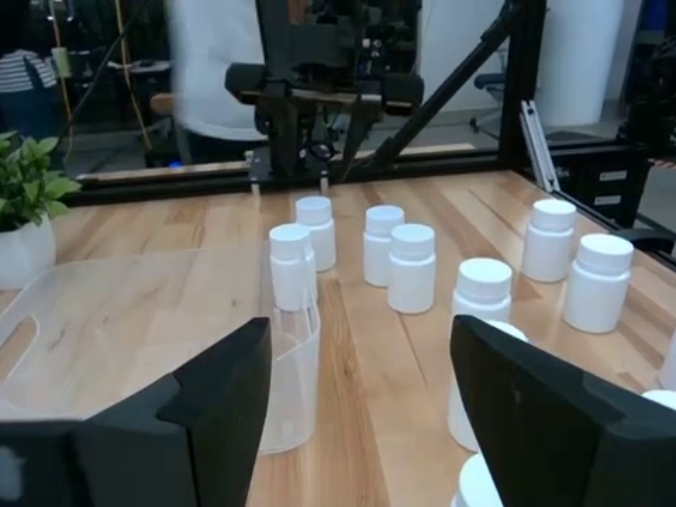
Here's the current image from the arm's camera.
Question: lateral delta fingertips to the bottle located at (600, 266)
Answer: Probably 193 millimetres right.

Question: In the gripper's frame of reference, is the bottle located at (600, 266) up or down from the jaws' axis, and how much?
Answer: It's 65 millimetres down.

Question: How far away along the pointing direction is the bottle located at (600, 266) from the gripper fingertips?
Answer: 217 millimetres from the fingertips.

